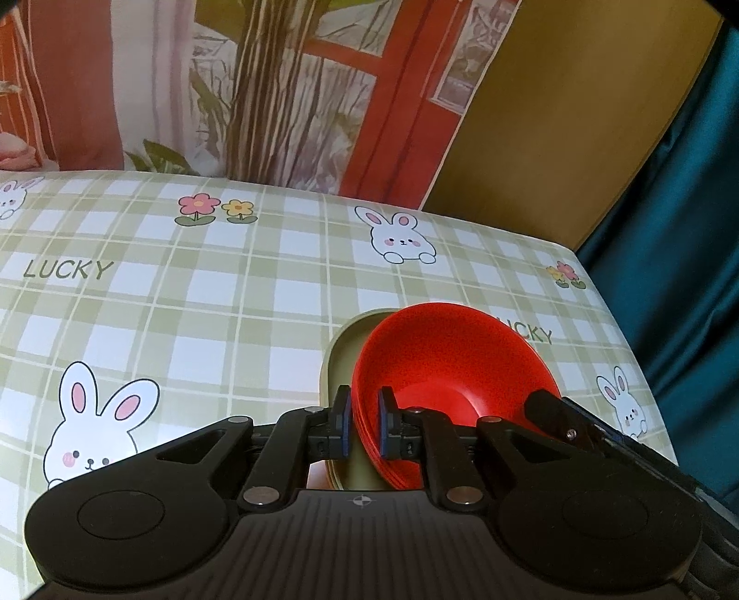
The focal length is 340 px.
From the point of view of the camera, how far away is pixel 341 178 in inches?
15.72

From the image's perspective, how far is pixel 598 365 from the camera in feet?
1.07

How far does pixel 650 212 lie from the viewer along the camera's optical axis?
0.38m

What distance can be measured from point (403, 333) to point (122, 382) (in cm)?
18.1

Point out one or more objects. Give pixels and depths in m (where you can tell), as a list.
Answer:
- printed backdrop (277, 93): 0.303 m
- tablecloth (184, 314): 0.225 m
- teal curtain (684, 231)
- pale green plate (344, 351): 0.206 m
- brown panel (554, 115): 0.350 m

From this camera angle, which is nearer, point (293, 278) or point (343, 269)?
point (293, 278)

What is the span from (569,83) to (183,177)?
1.596ft

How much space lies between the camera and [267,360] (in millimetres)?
226

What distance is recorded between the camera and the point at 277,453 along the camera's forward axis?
0.07m

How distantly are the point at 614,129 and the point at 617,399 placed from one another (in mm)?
366

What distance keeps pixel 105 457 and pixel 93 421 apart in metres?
0.03

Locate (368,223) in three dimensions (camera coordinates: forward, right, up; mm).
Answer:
(356, 6, 92)

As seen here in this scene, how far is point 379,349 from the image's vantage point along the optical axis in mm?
173

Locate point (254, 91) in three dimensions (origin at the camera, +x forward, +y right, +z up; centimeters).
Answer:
(29.5, -11.3, 23.0)

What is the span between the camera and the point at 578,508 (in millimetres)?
47

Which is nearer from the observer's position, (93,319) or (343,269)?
(93,319)

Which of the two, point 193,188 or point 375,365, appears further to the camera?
point 193,188

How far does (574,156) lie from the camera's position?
39.0cm
